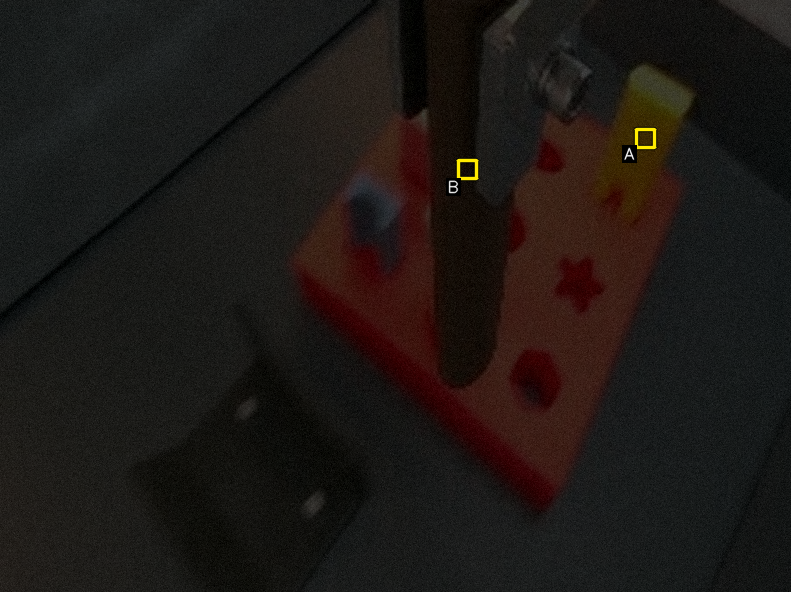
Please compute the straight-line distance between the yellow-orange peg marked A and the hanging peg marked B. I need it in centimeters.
27.2 centimetres
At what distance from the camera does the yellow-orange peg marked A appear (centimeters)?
38.6 centimetres
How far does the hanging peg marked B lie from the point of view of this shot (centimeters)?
15.5 centimetres
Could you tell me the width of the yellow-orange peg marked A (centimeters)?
4.0 centimetres
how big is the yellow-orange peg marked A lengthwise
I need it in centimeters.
9.9 centimetres
